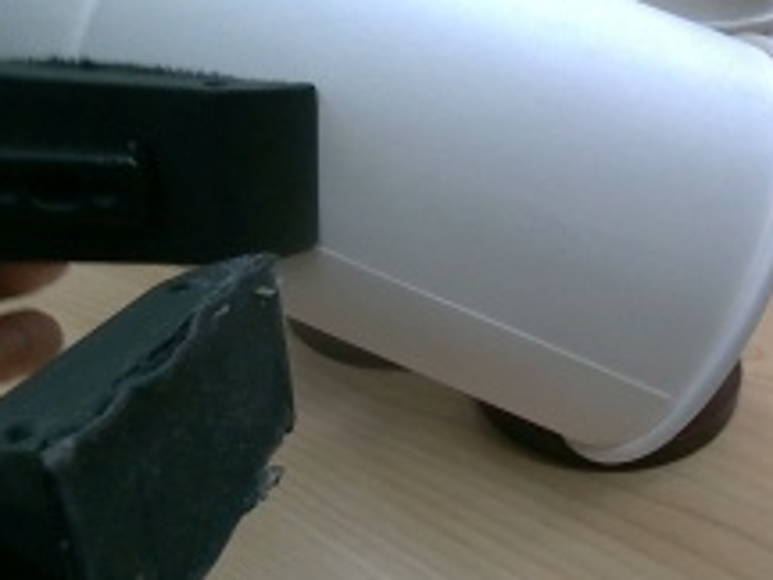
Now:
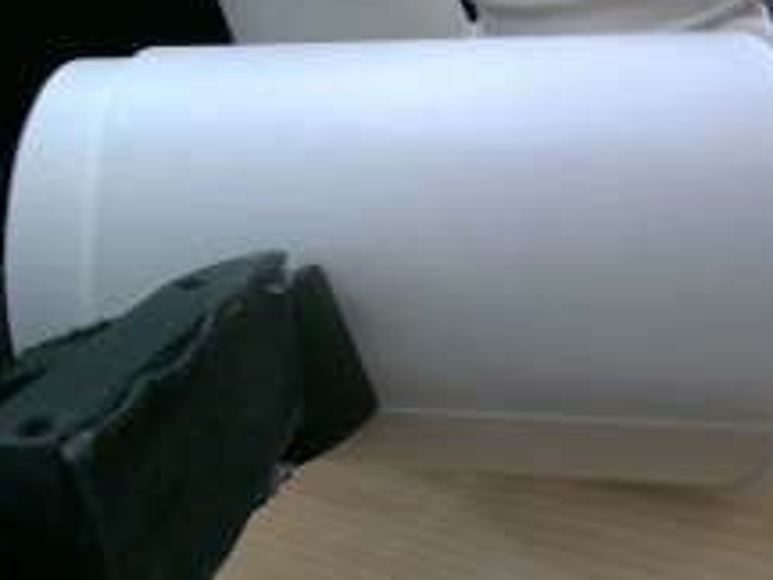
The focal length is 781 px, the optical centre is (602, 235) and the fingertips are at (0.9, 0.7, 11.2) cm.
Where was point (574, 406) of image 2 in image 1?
[507, 308]
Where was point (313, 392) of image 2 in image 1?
[268, 203]
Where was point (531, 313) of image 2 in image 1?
[496, 201]
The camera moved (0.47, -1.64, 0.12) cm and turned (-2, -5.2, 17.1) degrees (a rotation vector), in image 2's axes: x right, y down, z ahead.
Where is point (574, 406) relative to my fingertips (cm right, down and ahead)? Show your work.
Match in image 1: (507, 308)
Lens distortion: small
Without the rotation = (507, 308) rotated by (2, 5.2, -17.1) degrees = (599, 295)
Parallax in y = 295 - 406 = -111 px
Pixels from centre = 295 - 235 = 60 px
Depth = (focal length * move down - pixels from centre * move ahead) / parallax = (781 * (-1.64) - 60 * 0.12) / (-111) = (-1280.84 - 7.2) / (-111) = -1288.04 / (-111) = 11.6 cm
Right of the camera = (x - centre x) * depth / focal length = (574 - 602) * 11.6 / 781 = -0.4 cm
Down from the camera = (y - centre y) * depth / focal length = (406 - 235) * 11.6 / 781 = 2.5 cm
Offset = (right, down, depth) - fingertips = (-0.4, 2.5, 11.6) - (0.9, 0.7, 11.2) = (-1.3, 1.8, 0.4) cm
Would closing now pinch that exact spot? no
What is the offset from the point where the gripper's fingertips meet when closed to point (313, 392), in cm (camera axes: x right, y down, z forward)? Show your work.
Match in image 1: (268, 203)
Lens distortion: small
Without the rotation = (268, 203) rotated by (2, 5.2, -17.1) degrees = (349, 264)
Parallax in y = 264 - 392 = -128 px
Pixels from centre = 264 - 235 = 29 px
Depth = (focal length * move down - pixels from centre * move ahead) / parallax = (781 * (-1.64) - 29 * 0.12) / (-128) = (-1280.84 - 3.48) / (-128) = -1284.32 / (-128) = 10.0 cm
Right of the camera = (x - centre x) * depth / focal length = (313 - 602) * 10.0 / 781 = -3.7 cm
Down from the camera = (y - centre y) * depth / focal length = (392 - 235) * 10.0 / 781 = 2.0 cm
Offset = (right, down, depth) - fingertips = (-3.7, 2.0, 10.0) - (0.9, 0.7, 11.2) = (-4.6, 1.3, -1.2) cm
Would closing now pinch that exact spot? maybe
